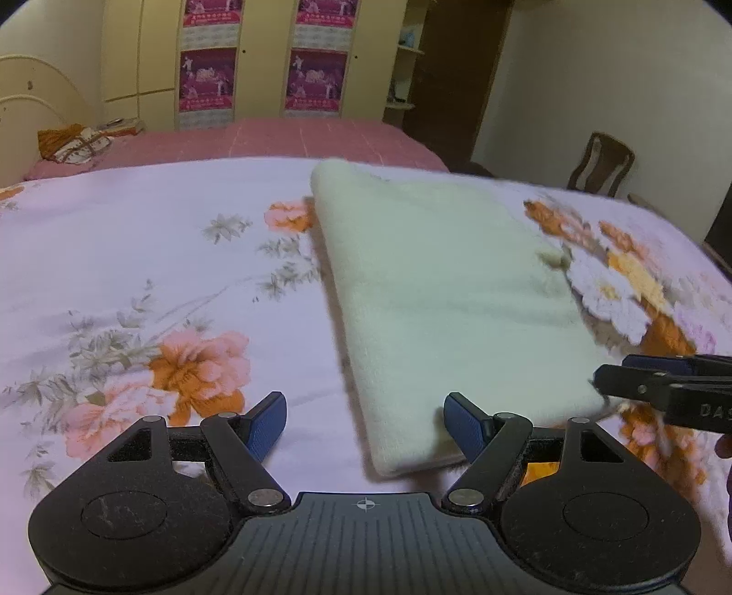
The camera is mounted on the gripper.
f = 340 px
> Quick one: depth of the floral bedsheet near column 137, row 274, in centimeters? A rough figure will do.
The depth is 19 cm.
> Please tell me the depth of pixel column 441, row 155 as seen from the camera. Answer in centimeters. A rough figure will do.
About 305 cm from the camera.
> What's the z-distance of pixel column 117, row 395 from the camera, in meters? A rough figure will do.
Depth: 0.13 m.
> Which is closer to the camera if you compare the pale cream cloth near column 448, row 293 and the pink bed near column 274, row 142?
The pale cream cloth is the nearer one.
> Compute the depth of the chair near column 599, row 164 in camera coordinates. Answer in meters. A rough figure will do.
Around 1.80 m.
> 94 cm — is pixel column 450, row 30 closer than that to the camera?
No
